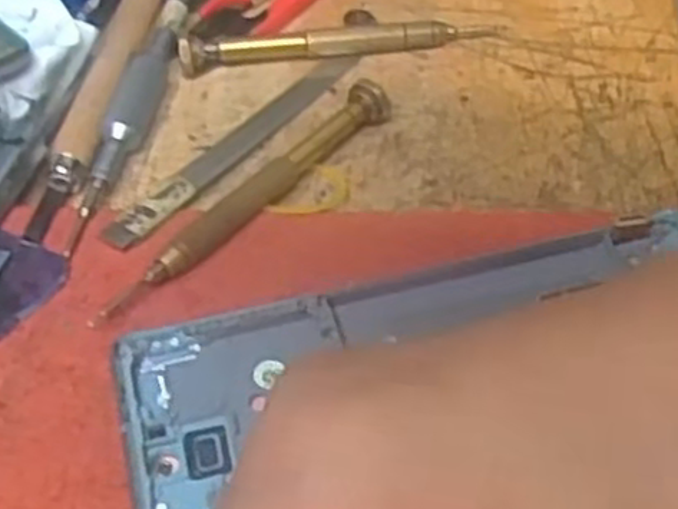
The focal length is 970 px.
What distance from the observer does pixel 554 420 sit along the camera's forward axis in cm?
13.4

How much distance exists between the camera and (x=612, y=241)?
0.261m

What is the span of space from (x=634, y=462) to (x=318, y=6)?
9.76 inches

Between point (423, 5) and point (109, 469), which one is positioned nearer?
point (109, 469)

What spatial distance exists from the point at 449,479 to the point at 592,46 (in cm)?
23.8

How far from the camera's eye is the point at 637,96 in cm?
31.5

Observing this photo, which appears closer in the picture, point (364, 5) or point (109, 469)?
point (109, 469)

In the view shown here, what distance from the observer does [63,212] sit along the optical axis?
10.88 inches

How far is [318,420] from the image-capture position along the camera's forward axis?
0.136 meters

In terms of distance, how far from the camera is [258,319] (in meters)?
0.246

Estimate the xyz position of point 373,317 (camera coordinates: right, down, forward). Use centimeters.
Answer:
(0.9, 1.6, 24.8)

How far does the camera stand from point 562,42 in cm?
33.3

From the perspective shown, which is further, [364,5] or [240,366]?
[364,5]

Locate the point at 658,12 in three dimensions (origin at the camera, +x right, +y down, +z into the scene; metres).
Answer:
(0.117, -0.089, 0.345)

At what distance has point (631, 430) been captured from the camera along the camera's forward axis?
0.133 m

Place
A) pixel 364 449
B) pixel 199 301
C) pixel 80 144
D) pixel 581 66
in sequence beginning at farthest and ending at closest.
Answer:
pixel 581 66, pixel 80 144, pixel 199 301, pixel 364 449

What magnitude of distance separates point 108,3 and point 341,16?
0.079 meters

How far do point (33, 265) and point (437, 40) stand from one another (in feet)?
0.498

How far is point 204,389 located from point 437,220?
83 mm

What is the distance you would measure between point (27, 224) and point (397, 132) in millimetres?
113

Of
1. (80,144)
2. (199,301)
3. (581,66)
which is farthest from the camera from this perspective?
(581,66)

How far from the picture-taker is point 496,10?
34.3 centimetres

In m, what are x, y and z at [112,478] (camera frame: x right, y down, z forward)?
(-0.051, 0.051, 0.226)
